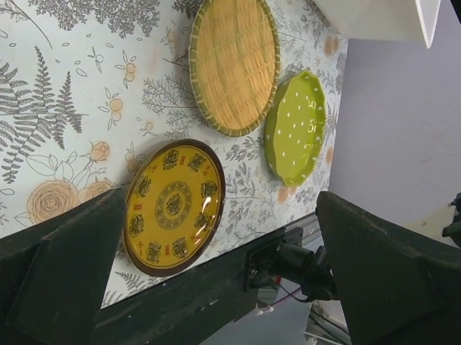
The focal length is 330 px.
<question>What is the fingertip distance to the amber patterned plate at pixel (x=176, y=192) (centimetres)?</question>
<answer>22.4 cm</answer>
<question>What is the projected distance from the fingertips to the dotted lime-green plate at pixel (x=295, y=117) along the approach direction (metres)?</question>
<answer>0.329 m</answer>
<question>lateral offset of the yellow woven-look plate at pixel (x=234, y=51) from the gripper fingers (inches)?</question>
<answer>right 0.5 in</answer>
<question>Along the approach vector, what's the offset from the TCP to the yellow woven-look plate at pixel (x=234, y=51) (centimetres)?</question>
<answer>27.4 cm</answer>
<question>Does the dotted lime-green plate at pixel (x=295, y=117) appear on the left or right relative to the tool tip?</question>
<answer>right</answer>
